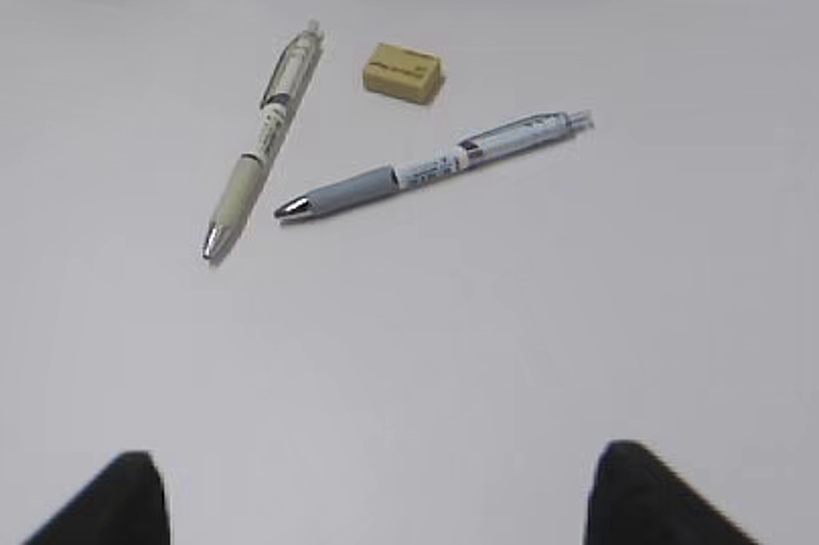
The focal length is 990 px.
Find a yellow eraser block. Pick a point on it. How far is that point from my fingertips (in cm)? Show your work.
Where the fingertips would meet: at (379, 524), depth ≈ 12.1 cm
Yellow eraser block: at (400, 71), depth ≈ 45.1 cm
Forward = object depth − fingertip depth = 45.1 − 12.1 = 33.0 cm
Right of the fingertips ≈ 0.6 cm
Down from the fingertips ≈ -13.6 cm
Total distance = √(forward² + right² + down²) = √(33.0² + 0.6² + (-13.6)²) = 35.7 cm
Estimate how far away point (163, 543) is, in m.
0.118
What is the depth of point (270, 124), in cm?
44.4
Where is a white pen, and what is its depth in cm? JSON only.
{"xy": [296, 61], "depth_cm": 46.7}
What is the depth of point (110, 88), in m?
0.478
